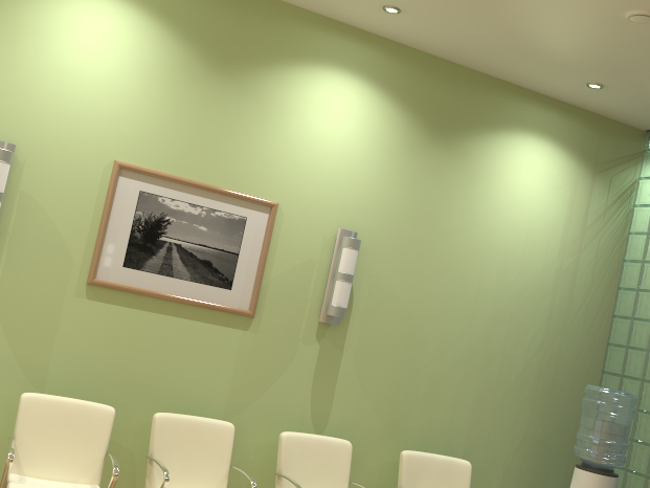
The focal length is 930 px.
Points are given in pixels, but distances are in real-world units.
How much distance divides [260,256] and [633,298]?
2.71 m

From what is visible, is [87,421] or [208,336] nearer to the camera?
[87,421]

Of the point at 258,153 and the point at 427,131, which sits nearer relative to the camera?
the point at 258,153

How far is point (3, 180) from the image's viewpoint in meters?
4.73

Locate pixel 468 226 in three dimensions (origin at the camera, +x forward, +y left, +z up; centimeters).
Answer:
(608, -94, 11)

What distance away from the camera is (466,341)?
609cm

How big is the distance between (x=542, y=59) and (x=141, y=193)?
98.6 inches

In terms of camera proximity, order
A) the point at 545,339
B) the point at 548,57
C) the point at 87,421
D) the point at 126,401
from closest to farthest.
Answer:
the point at 87,421 → the point at 126,401 → the point at 548,57 → the point at 545,339

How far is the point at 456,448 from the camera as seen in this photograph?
239 inches

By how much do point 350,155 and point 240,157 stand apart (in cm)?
72

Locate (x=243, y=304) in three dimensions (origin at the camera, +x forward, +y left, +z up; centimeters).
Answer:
(543, 48, -35)

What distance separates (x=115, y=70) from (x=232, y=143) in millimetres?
779

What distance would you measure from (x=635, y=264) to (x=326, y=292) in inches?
91.7

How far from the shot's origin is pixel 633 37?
493 centimetres

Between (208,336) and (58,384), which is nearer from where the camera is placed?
(58,384)

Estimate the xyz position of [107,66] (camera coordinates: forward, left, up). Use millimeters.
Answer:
(5072, 1195, 973)

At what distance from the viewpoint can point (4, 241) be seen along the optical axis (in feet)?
15.9

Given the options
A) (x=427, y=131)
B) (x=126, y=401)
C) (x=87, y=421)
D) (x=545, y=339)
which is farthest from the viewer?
(x=545, y=339)

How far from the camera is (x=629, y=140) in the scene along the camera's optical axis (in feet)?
21.8

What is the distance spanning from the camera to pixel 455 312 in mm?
6049

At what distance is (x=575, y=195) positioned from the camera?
6444 mm

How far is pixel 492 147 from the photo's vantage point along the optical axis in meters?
6.15

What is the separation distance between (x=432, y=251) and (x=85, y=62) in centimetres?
244
